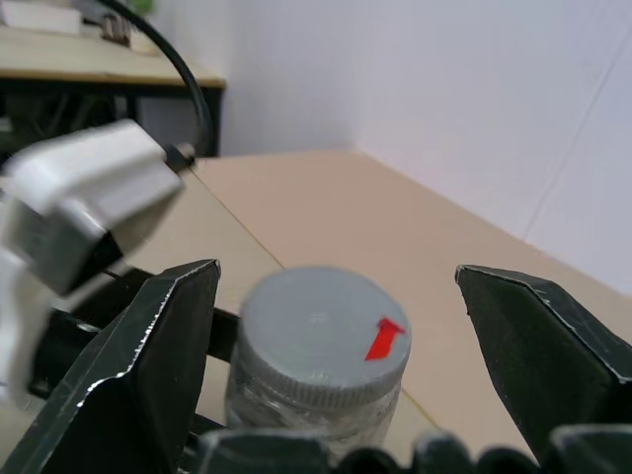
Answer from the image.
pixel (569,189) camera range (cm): 55.2
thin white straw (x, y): Not visible
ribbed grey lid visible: YES
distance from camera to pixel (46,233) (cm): 10.8
